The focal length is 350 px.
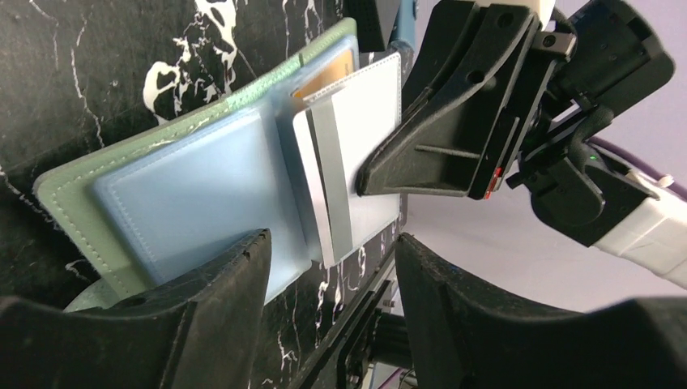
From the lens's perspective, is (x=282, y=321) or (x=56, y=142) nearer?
(x=56, y=142)

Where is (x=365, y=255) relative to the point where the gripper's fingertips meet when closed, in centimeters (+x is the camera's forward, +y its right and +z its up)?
(27.0, 3.7, -5.1)

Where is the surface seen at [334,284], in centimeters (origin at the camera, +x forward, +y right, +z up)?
(33.1, -0.2, -8.1)

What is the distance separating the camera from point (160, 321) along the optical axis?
2.25 inches

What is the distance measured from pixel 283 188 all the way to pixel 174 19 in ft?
0.262

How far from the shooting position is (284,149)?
134 millimetres

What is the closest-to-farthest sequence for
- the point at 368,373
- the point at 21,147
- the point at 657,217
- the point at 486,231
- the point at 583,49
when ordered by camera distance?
the point at 21,147
the point at 583,49
the point at 657,217
the point at 368,373
the point at 486,231

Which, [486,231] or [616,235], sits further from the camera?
[486,231]

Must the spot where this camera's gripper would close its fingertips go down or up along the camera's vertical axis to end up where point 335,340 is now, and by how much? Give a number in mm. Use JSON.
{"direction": "down", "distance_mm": 125}

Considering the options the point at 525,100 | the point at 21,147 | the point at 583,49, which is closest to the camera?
the point at 21,147

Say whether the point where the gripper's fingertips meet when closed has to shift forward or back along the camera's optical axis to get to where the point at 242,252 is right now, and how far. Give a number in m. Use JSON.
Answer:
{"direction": "back", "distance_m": 0.035}

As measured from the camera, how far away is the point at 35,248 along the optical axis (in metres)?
0.099

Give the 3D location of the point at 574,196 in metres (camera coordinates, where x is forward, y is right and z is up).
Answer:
(0.247, 0.169, 0.001)

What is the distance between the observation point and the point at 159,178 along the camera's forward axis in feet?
0.347

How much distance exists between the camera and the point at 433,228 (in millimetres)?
684

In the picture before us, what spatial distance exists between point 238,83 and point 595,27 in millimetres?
214

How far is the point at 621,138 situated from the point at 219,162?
2.097ft

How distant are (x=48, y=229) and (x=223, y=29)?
0.113 metres

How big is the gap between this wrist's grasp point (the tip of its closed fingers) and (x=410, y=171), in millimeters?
55

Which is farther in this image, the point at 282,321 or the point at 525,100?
the point at 282,321

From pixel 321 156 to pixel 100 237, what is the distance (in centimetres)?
7.6

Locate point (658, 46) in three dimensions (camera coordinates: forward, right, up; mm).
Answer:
(197, 182, 86)

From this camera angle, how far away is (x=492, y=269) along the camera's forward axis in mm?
655

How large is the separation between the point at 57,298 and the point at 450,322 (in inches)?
4.50

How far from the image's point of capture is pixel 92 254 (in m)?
0.101

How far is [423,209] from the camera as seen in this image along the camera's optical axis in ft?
2.234

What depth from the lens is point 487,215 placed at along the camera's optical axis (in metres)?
0.636
